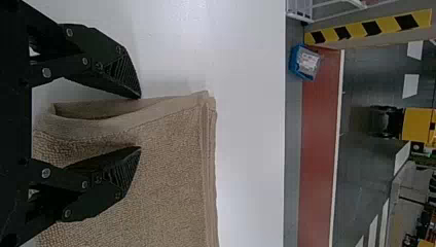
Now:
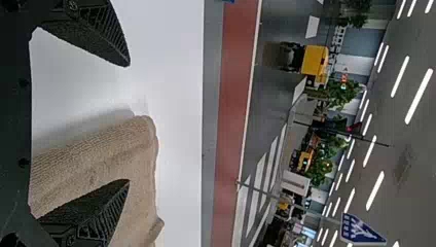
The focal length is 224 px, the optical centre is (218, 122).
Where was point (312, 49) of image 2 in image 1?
[414, 113]
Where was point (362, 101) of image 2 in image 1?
out of view
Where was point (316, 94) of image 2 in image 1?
[429, 162]
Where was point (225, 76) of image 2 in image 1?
[306, 150]
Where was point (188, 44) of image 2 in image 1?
[269, 185]
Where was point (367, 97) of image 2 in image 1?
out of view
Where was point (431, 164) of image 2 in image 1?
out of view
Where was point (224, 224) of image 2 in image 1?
out of view
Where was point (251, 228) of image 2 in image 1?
out of view
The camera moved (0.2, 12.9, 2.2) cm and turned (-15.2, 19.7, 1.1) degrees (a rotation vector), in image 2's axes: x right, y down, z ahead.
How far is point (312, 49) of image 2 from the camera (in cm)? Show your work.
Same point in image 1: (414, 113)
Lens distortion: small
Corrected for the turn = (414, 113) rotated by (15.2, -19.7, -1.1) degrees = (310, 56)
Shift in y = 56 - 49 = 7 px, too small to triangulate
Depth by eye ~ 417.7 cm
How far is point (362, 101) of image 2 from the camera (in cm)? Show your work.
Same point in image 1: out of view, so can't triangulate
Depth by eye ~ 1217.1 cm
